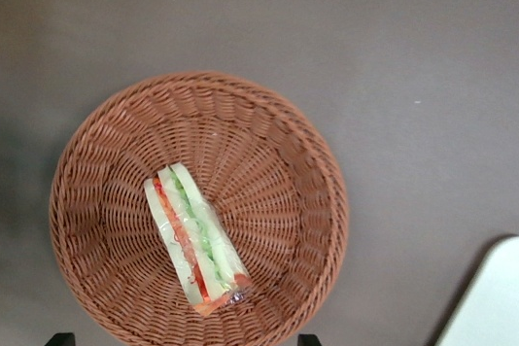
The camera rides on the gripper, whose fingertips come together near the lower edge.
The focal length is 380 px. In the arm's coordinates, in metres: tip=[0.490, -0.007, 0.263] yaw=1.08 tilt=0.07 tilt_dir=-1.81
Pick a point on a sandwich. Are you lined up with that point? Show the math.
Sandwich: at (194, 240)
Going straight down, the gripper lands at: (215, 244)
Gap right in the image ≈ -0.018 m
Gap up in the image ≈ 0.003 m
Image right, in the arm's axes = (cos(yaw), sin(yaw)) = (cos(1.08), sin(1.08)) = (0.471, 0.882)
Image up, in the arm's axes = (-sin(yaw), cos(yaw)) = (-0.882, 0.471)
Move = gap right · image right + gap up · image up = -0.018 · (0.471, 0.882) + 0.003 · (-0.882, 0.471) = (-0.011, -0.014) m
Goal = tip + move = (0.490, -0.007) + (-0.011, -0.014) = (0.479, -0.021) m
Distance to move = √((-0.011)² + (-0.014)²) = 0.018 m
Lined up (within 0.02 m)? 0.018 < 0.02, so yes
